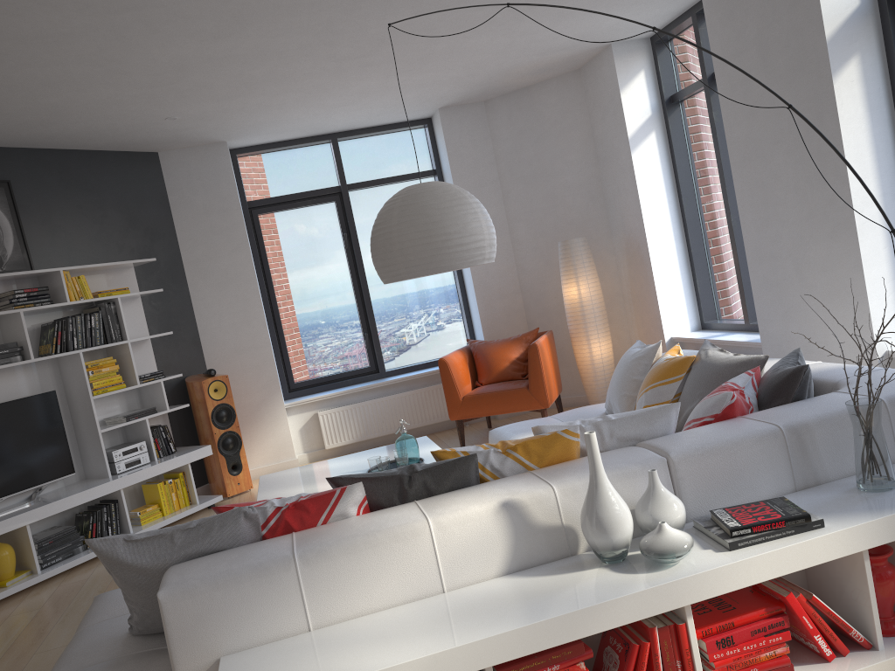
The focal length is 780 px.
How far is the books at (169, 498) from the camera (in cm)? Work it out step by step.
Edges: (166, 480), (171, 513)
True size ~ 25.7 cm
Size in the image = sqrt((171 - 166)**2 + (513 - 480)**2) = 33 px
Depth = focal length * true size / size in the image = 780 * 25.7 / 33 = 607.5 cm
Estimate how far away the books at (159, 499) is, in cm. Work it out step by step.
Edges: (153, 482), (163, 515)
True size ~ 27.0 cm
Size in the image = sqrt((163 - 153)**2 + (515 - 482)**2) = 34 px
Depth = focal length * true size / size in the image = 780 * 27.0 / 34 = 619.4 cm
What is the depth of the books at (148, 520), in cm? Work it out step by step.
Edges: (131, 522), (162, 517)
True size ~ 23.8 cm
Size in the image = sqrt((162 - 131)**2 + (522 - 517)**2) = 31 px
Depth = focal length * true size / size in the image = 780 * 23.8 / 31 = 598.8 cm
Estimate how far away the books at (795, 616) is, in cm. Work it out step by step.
Edges: (768, 581), (827, 661)
True size ~ 30.8 cm
Size in the image = sqrt((827 - 768)**2 + (661 - 581)**2) = 99 px
Depth = focal length * true size / size in the image = 780 * 30.8 / 99 = 242.7 cm
